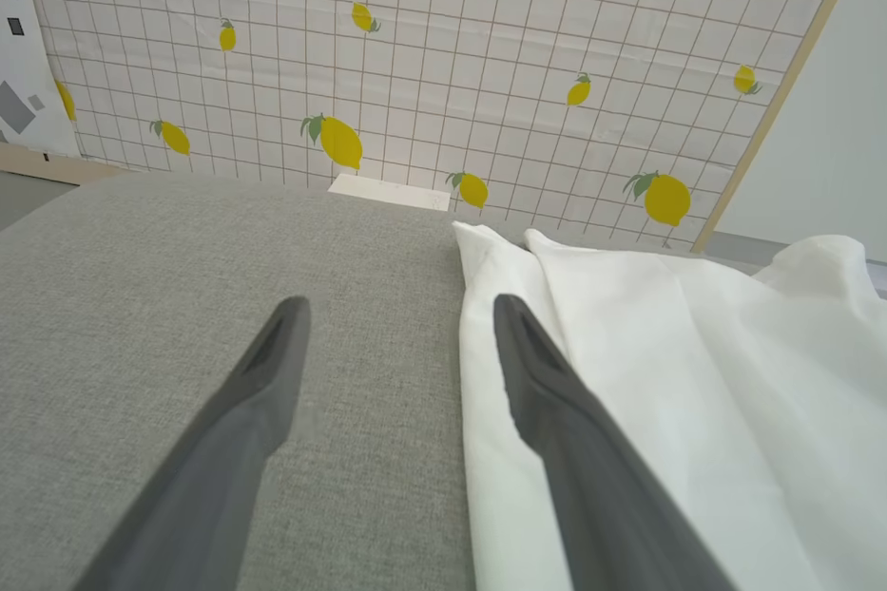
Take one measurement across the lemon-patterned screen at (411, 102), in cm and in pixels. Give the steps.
True size ~ 120.8 cm
Endpoints: (75, 102), (780, 102)
Size in pixels = 780 - 75 = 705 px
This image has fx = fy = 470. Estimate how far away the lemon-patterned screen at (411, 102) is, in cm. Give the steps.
Distance from the camera = focal length * true size / size in pixels = 470 * 120.8 / 705 = 80.5 cm
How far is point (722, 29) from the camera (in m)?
0.638
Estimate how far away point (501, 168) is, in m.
0.819
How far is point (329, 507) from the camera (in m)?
0.165
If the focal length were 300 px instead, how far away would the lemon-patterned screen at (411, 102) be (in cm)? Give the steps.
Distance from the camera = focal length * true size / size in pixels = 300 * 120.8 / 705 = 51.4 cm
